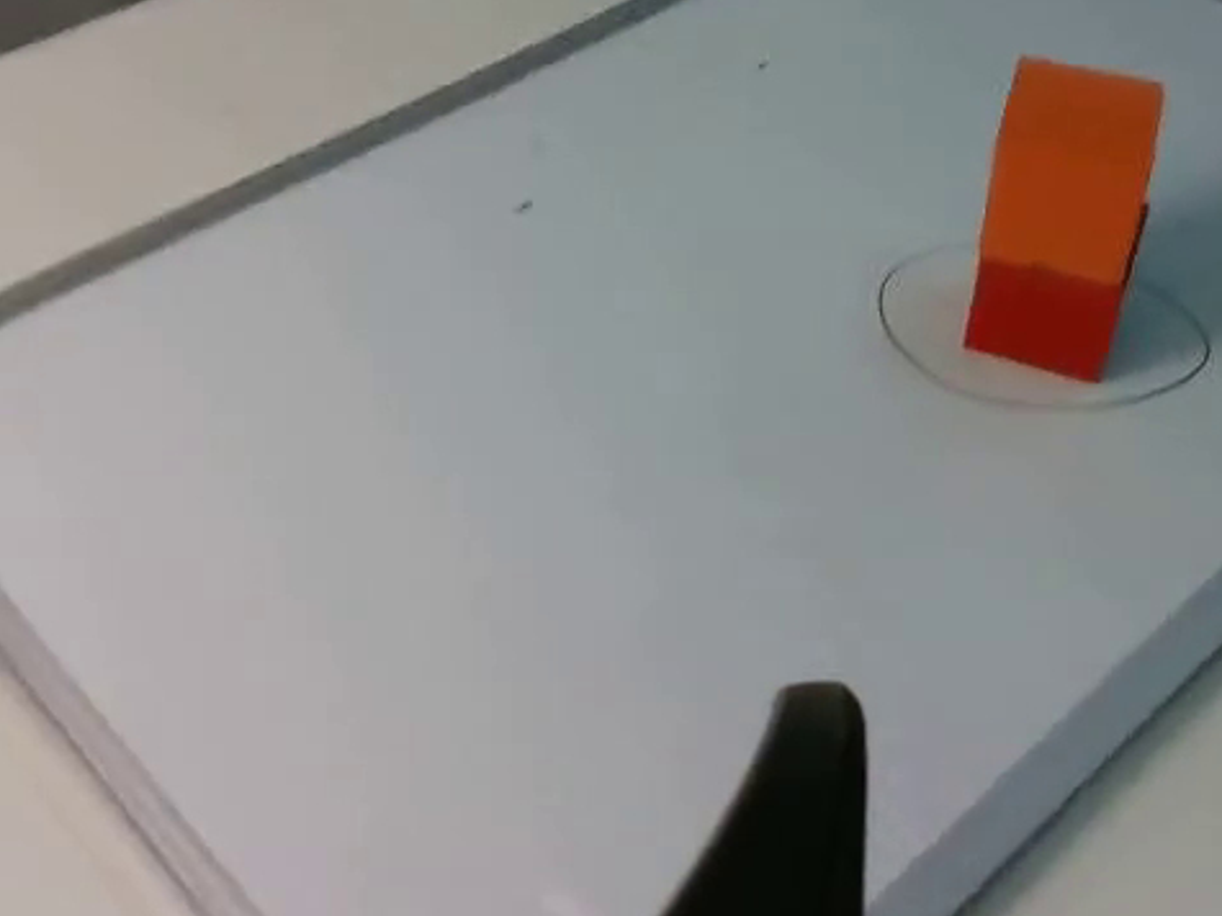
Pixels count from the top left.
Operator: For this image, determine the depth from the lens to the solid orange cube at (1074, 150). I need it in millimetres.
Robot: 496 mm
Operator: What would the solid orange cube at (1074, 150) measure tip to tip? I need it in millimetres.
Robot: 107 mm
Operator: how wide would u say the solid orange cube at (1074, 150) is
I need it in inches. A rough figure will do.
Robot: 2 in
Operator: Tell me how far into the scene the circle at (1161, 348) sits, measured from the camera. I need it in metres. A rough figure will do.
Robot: 0.57 m
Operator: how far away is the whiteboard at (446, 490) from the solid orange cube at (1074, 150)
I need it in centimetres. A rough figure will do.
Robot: 23 cm
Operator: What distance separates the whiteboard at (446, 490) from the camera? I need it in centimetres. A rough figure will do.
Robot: 51 cm
